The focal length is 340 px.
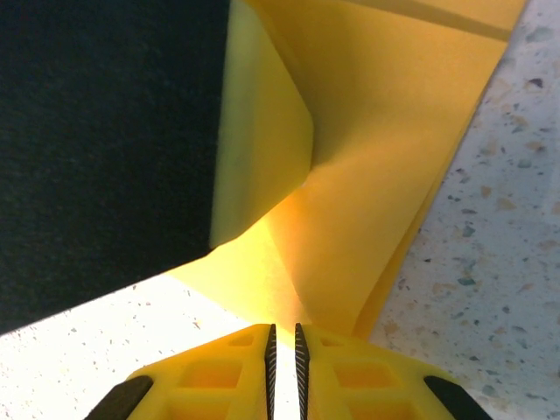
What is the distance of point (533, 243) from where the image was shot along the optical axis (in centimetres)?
7.0

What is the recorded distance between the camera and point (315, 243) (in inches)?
3.60

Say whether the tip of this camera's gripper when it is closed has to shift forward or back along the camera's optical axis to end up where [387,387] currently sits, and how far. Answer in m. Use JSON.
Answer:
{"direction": "back", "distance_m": 0.032}

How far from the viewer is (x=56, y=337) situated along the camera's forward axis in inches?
6.57

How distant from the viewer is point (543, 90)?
0.063 meters

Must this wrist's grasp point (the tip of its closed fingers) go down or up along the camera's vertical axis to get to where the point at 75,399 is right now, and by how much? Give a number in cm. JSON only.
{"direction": "down", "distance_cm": 6.0}

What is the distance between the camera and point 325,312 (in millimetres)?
95

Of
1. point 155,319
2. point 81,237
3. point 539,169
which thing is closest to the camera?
point 81,237

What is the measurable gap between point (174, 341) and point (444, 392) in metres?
0.099

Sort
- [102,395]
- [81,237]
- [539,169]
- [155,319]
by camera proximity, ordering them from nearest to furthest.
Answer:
[81,237], [539,169], [155,319], [102,395]

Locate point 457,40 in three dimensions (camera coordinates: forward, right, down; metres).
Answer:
(0.067, 0.035, -0.034)

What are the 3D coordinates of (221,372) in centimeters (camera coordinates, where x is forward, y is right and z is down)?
(7.0, -1.2, 3.2)

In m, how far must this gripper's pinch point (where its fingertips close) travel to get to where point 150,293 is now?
0.061

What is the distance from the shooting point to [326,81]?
0.080m

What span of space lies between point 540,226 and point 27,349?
0.233m

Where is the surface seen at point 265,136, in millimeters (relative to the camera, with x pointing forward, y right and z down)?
(56, -3, -13)

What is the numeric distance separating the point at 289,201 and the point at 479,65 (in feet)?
0.170

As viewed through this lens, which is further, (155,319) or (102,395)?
(102,395)

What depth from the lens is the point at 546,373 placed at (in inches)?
2.92

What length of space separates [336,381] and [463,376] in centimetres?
4.2

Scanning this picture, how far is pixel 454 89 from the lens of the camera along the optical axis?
0.069 metres

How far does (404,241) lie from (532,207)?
2.6 cm

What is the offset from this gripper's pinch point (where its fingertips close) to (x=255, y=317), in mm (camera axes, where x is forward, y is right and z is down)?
(14, -10, -2)

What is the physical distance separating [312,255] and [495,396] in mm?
54

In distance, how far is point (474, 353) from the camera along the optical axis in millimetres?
80

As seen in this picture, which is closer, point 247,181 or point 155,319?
point 247,181
